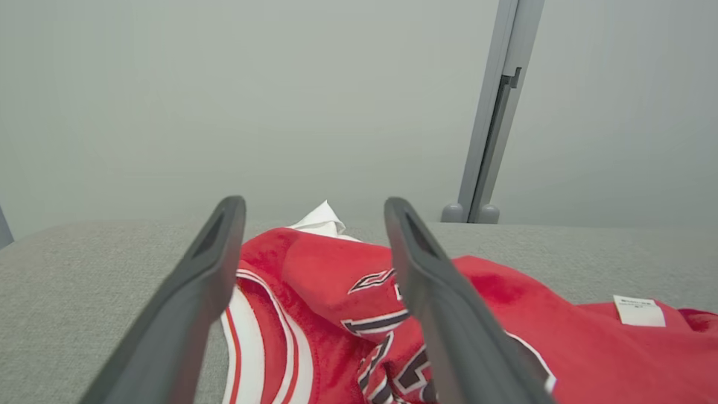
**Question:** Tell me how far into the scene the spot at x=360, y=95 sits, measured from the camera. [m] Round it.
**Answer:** 0.62

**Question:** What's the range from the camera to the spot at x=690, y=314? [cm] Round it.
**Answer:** 28

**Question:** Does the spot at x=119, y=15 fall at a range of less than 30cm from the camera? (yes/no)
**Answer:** No

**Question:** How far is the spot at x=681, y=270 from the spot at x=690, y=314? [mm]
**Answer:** 123

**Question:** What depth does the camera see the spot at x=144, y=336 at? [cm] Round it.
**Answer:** 6

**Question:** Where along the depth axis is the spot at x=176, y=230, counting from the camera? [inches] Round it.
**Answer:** 15

